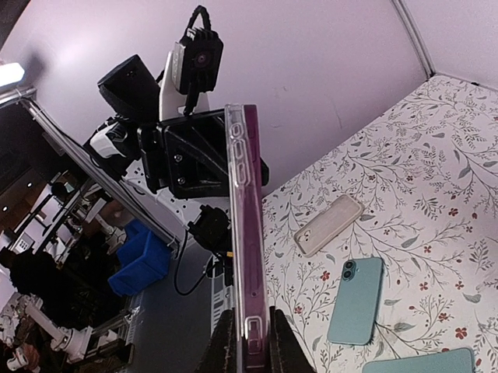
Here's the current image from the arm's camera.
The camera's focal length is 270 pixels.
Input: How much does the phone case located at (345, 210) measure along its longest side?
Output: 0.149 meters
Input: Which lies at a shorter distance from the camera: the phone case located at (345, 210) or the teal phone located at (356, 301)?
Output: the teal phone
